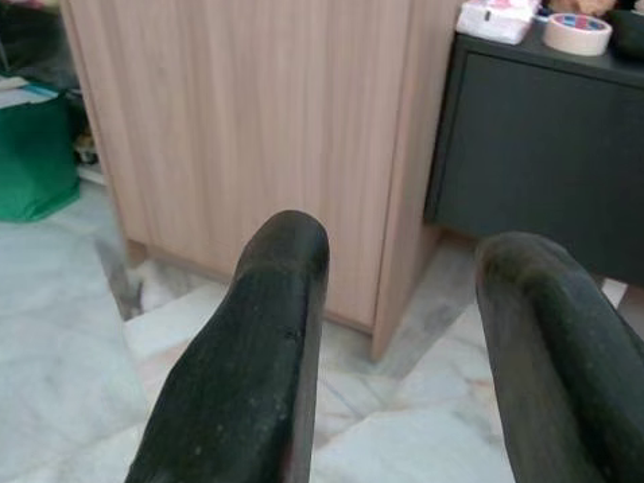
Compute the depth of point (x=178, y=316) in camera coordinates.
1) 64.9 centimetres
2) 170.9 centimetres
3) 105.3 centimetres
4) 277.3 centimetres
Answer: 3
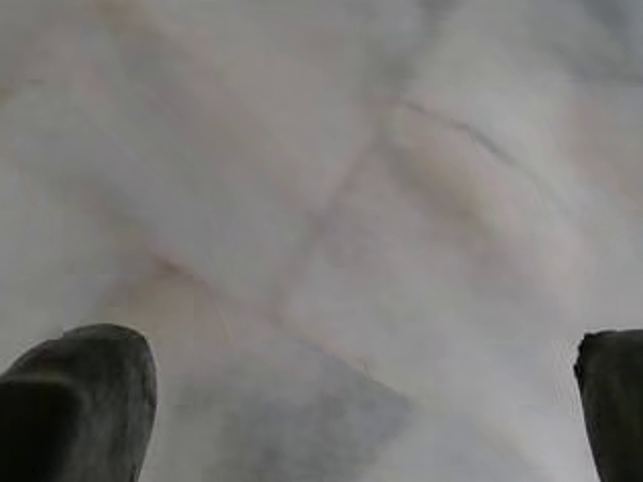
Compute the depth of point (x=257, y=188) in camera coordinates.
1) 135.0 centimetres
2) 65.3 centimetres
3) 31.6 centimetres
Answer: 2
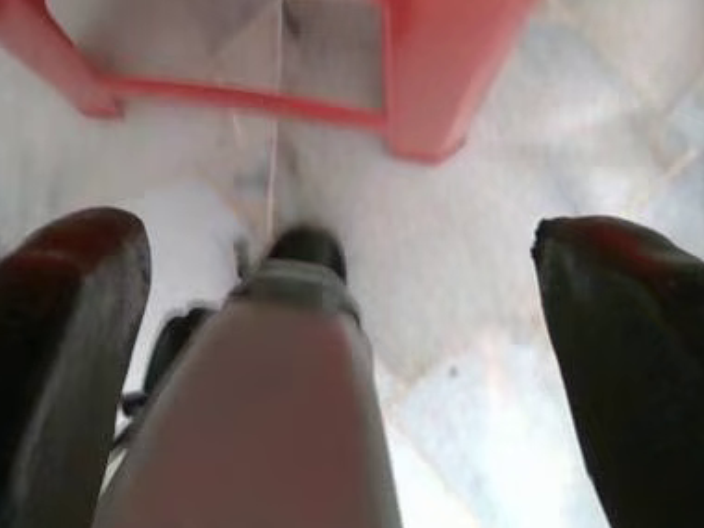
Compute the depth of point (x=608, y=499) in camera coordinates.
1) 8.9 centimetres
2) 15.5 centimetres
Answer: 1
